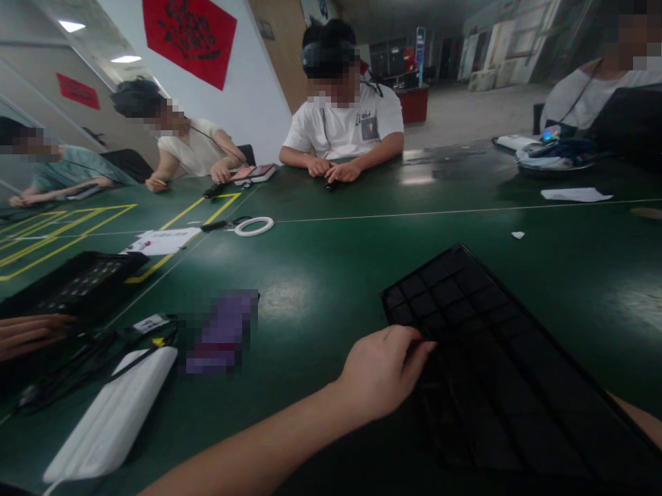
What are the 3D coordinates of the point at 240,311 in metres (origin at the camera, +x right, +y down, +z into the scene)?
(-0.165, 0.156, 0.413)

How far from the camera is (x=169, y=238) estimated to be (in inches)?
28.26

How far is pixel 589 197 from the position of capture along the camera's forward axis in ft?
1.423

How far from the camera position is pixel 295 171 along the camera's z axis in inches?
39.46

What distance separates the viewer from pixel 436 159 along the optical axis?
2.566 ft

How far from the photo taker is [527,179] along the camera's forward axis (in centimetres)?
54.2

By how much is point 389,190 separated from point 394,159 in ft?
1.040

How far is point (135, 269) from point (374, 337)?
0.611 metres

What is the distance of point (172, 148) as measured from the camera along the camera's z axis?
133.7cm

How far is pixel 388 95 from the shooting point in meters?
0.836

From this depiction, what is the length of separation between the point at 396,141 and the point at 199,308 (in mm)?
1004

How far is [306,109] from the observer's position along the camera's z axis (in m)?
0.951

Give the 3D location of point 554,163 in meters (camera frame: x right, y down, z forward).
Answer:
(0.562, -0.282, 0.491)

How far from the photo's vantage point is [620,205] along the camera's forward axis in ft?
1.328

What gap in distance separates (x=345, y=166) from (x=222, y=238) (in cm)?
51.0

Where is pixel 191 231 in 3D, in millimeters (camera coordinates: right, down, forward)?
(-433, -69, 711)

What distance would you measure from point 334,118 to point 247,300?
1.058 meters

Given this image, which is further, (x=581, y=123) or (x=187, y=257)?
(x=581, y=123)

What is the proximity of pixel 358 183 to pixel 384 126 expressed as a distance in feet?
1.377
